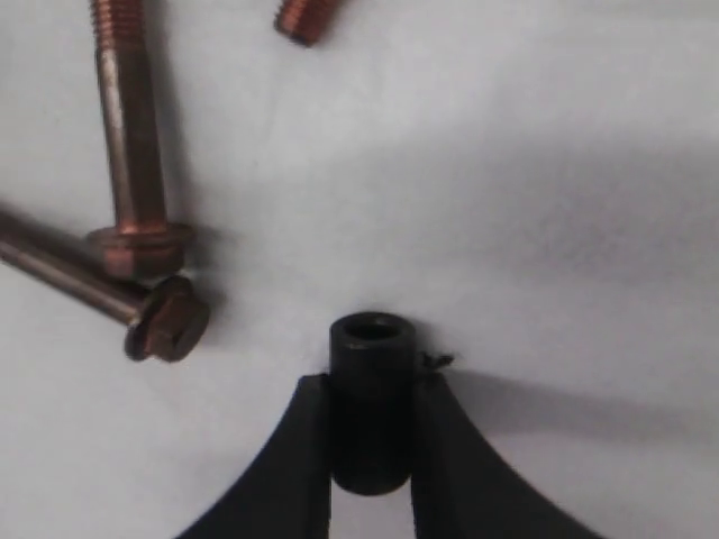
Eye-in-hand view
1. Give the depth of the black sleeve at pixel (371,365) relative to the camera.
Estimated at 10.4 centimeters.
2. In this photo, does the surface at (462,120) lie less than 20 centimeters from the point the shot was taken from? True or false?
true
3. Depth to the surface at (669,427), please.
Looks like 12.5 centimeters.
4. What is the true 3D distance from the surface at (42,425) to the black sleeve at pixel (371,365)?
Close to 10.1 centimeters.
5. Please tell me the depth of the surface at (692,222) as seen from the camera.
11.1 centimeters, roughly.
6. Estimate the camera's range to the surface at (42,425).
I'd say 14.8 centimeters.
